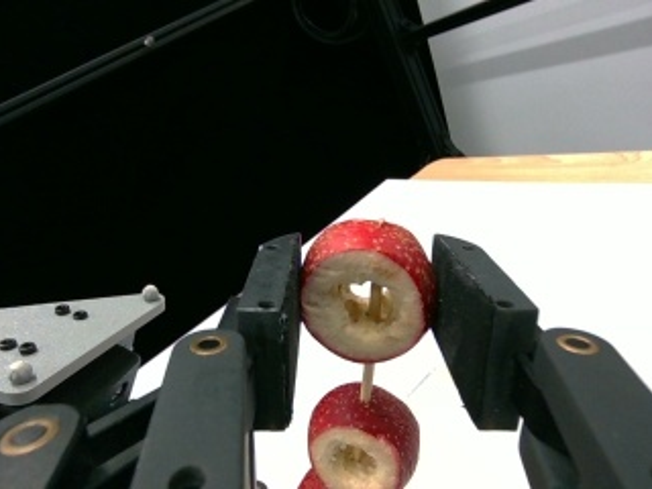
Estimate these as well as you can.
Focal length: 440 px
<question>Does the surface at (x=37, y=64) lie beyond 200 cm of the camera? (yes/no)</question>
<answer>no</answer>
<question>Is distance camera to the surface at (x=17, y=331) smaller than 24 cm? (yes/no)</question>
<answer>yes</answer>
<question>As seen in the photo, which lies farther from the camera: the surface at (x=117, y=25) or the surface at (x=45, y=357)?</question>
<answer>surface at (x=117, y=25)</answer>
